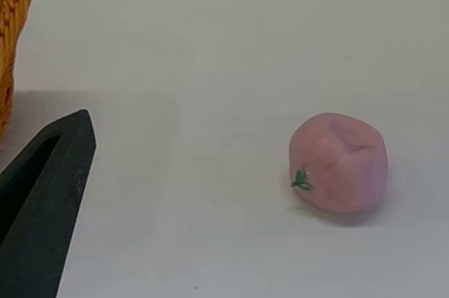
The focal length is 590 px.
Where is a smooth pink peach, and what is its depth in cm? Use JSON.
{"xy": [338, 163], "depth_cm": 35.3}
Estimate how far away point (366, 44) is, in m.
0.507
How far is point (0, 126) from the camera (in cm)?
40.6
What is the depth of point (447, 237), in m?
0.362
